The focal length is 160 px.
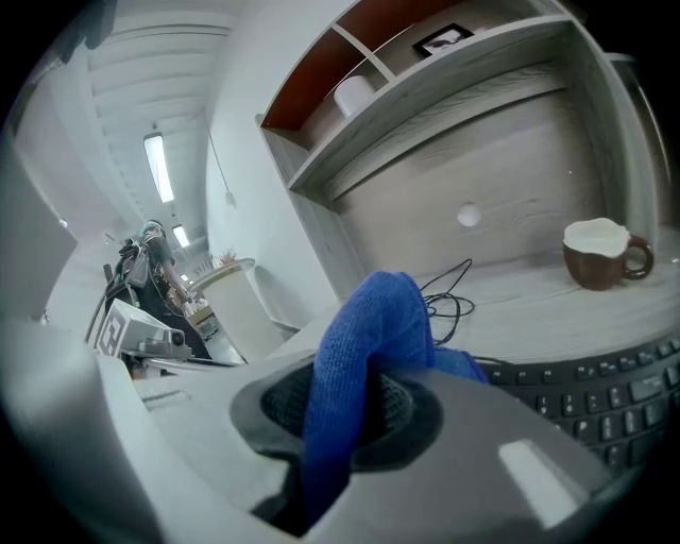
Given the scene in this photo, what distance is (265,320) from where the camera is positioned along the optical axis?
988mm

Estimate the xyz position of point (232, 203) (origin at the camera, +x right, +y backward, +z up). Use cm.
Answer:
(-94.5, -117.6, 58.7)

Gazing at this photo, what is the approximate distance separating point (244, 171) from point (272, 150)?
744 millimetres

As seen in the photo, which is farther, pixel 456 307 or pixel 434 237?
pixel 434 237

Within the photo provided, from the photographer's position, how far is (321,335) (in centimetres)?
33.1

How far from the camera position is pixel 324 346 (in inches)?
3.06

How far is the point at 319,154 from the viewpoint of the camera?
0.268 m

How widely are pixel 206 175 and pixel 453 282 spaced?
2.601 meters

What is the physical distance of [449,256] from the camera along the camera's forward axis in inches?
12.65

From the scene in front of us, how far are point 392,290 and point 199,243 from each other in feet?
15.919

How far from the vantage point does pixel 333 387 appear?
0.222ft

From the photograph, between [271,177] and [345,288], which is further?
[271,177]

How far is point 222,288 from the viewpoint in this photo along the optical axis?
0.822m

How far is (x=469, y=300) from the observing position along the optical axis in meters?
0.210

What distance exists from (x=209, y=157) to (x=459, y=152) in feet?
7.120

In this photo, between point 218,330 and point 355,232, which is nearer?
point 355,232

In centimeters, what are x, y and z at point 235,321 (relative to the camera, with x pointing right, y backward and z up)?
(-64.7, -85.5, -30.9)

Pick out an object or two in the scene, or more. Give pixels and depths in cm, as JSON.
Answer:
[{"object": "blue cloth", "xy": [368, 350], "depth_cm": 7.9}]
